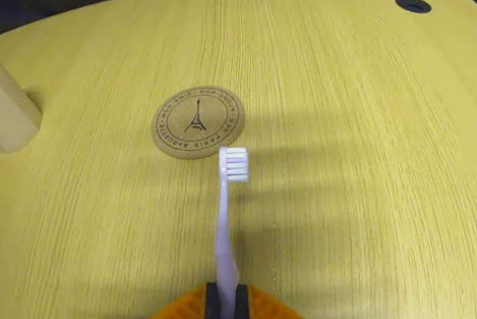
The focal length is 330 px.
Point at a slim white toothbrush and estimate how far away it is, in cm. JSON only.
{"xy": [233, 156], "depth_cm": 18.4}
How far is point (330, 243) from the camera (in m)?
0.22
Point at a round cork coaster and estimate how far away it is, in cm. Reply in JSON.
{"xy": [200, 113], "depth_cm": 31.5}
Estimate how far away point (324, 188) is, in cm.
24.5
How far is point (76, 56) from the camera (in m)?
0.44
